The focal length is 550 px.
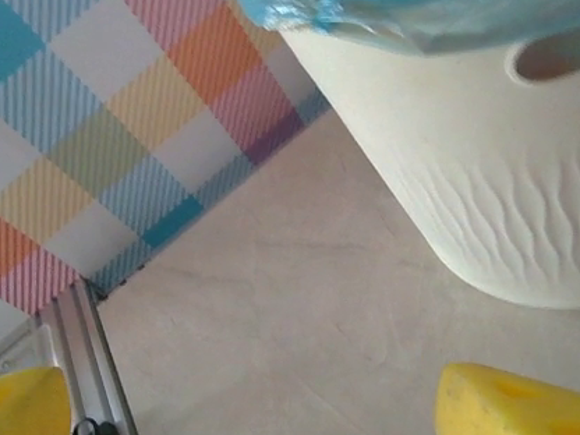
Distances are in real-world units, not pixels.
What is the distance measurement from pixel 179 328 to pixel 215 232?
11.8 cm

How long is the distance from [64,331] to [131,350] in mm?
121

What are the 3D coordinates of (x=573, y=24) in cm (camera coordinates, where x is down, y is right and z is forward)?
(-6.7, 9.8, 19.4)

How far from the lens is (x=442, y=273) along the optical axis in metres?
0.475

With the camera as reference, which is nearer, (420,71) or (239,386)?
(420,71)

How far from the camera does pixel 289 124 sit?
2.370 feet

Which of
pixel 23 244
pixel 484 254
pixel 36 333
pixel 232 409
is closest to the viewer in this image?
pixel 484 254

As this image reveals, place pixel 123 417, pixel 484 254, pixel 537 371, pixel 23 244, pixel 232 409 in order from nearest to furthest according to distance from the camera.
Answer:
pixel 484 254, pixel 537 371, pixel 232 409, pixel 123 417, pixel 23 244

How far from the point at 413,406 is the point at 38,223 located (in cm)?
45.3

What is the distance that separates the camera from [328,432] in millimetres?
442

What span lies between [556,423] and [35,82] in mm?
567

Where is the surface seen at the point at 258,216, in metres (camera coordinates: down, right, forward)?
(-0.001, -0.036, 0.610)

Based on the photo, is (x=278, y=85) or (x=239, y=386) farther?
(x=278, y=85)

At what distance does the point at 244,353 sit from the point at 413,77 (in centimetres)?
35.3

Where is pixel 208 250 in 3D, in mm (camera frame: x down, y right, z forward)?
(37, -93, 616)

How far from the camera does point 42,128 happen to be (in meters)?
0.561

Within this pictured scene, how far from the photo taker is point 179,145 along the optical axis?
0.656 metres

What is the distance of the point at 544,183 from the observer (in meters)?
0.285

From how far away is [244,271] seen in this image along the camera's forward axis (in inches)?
22.60

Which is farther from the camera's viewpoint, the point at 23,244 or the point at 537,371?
the point at 23,244

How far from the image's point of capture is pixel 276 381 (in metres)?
0.487

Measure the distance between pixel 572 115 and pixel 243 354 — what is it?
365mm

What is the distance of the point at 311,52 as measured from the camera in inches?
10.30
